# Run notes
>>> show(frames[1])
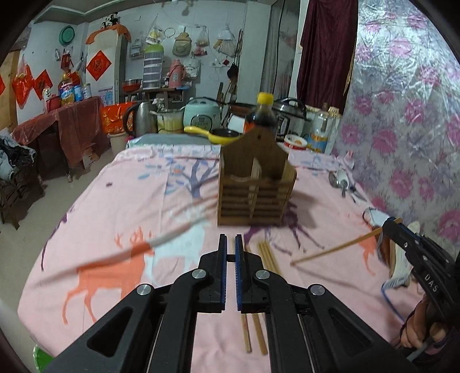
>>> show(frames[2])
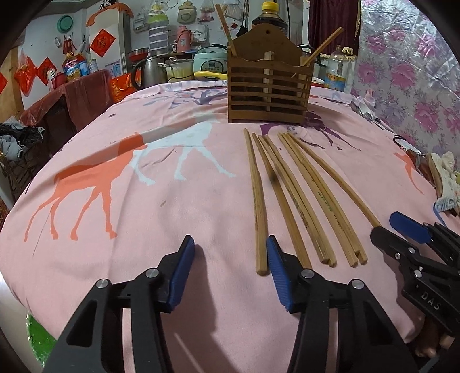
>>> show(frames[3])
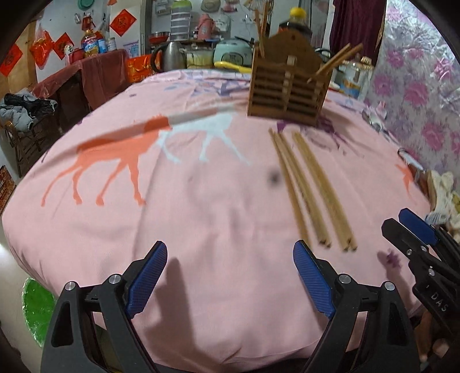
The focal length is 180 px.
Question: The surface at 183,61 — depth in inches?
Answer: 30.2 inches

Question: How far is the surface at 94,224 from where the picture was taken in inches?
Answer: 5.1 inches

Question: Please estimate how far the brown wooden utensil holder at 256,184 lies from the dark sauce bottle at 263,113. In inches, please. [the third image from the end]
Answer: 5.9 inches

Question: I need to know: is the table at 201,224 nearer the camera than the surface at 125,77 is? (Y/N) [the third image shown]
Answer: Y

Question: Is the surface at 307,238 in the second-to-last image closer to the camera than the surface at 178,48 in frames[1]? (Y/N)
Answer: Y

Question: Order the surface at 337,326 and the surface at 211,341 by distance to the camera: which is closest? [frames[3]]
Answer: The surface at 337,326

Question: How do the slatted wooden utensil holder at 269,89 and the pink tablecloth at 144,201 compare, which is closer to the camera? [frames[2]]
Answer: The pink tablecloth

